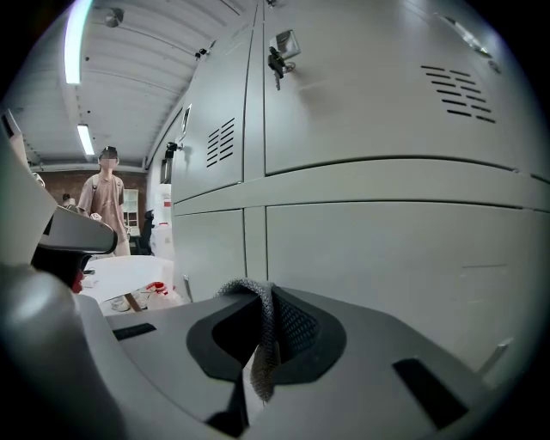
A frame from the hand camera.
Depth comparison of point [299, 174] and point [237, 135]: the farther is point [237, 135].
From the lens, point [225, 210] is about 6 inches away.
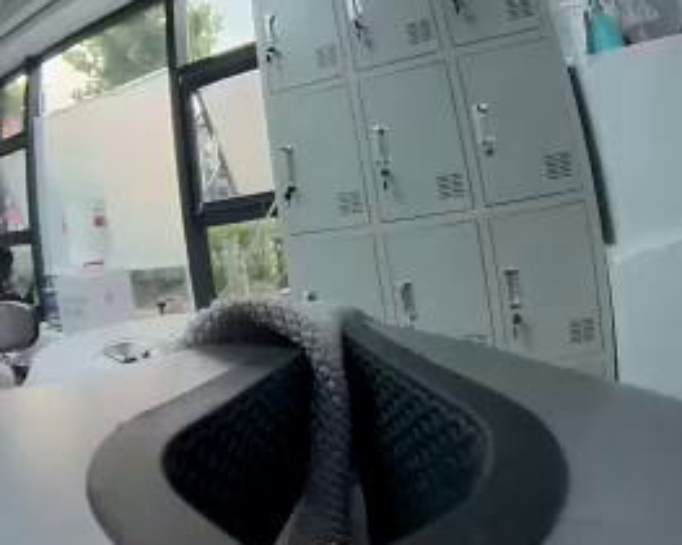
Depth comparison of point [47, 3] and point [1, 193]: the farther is point [1, 193].
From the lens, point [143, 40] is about 83 inches away.
